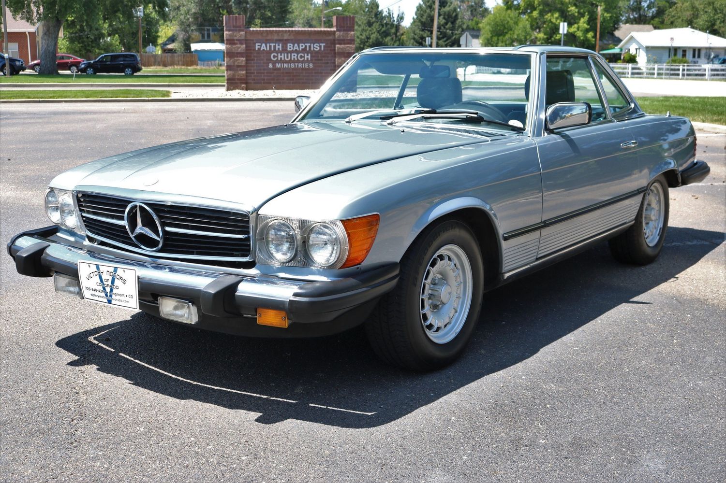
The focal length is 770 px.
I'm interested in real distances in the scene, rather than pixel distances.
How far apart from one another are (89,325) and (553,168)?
9.20 ft

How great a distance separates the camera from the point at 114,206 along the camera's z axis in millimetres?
3633

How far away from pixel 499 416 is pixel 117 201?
78.8 inches

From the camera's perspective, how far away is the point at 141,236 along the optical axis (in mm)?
3516

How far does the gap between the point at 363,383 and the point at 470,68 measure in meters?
2.18

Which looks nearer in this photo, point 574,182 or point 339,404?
point 339,404

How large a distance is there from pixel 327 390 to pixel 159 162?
4.57 feet

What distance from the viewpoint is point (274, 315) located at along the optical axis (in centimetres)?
313

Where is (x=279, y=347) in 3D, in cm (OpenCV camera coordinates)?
(-45, 57, 412)

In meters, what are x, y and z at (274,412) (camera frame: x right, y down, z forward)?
(-0.39, 0.74, 3.34)

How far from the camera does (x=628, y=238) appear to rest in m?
5.64

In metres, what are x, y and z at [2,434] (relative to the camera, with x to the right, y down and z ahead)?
(-1.46, 0.78, 3.12)

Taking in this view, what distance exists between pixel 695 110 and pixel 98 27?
3958cm

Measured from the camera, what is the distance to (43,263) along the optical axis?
12.3ft

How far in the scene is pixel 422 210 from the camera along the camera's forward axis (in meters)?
3.46

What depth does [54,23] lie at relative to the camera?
1674 inches

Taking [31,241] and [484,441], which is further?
[31,241]

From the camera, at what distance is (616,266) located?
5.90 m

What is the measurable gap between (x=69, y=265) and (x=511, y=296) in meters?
2.80

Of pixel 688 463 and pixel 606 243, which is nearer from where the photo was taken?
pixel 688 463

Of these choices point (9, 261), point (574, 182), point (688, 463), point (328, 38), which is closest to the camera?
point (688, 463)

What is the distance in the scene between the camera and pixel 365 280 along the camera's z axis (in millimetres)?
3174

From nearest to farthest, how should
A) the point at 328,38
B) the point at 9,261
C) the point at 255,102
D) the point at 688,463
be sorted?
the point at 688,463 → the point at 9,261 → the point at 255,102 → the point at 328,38
